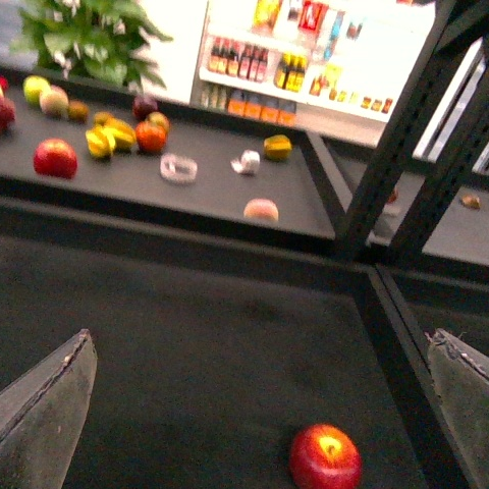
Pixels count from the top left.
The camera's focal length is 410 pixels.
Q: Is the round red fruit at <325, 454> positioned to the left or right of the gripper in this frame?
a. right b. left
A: a
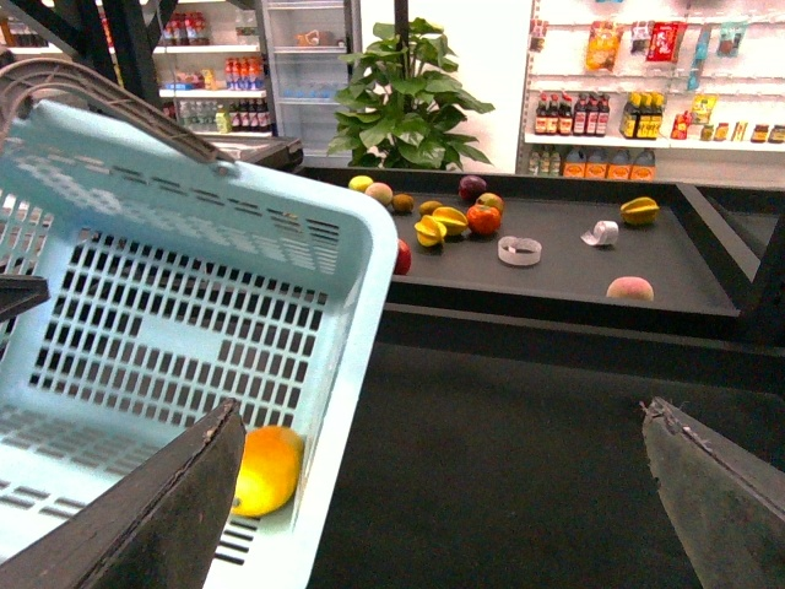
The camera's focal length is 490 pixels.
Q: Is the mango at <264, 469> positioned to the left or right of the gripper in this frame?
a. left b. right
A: a
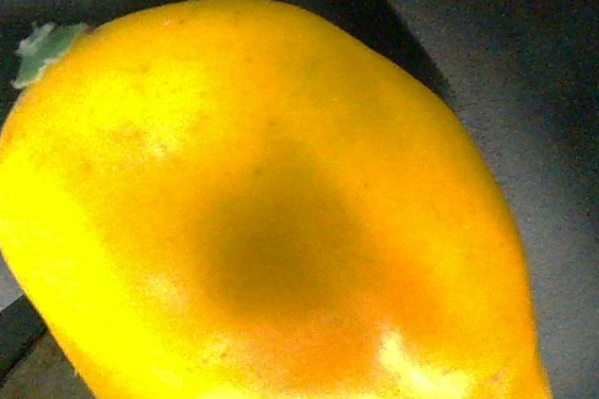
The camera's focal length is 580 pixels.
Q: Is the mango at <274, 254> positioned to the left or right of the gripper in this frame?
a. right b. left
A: b
